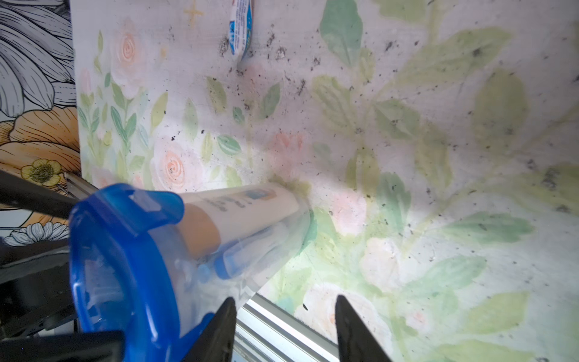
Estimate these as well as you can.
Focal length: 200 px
From where this photo was taken, how far away is the surface at [511, 322]? Round it.
About 15 centimeters.
What is the Euclidean distance between the surface at [337, 143] and the surface at [488, 90]? Round it.
About 10 centimeters.
Tell me: the surface at [339, 42] or the surface at [488, 90], which is nearer the camera?
The surface at [488, 90].
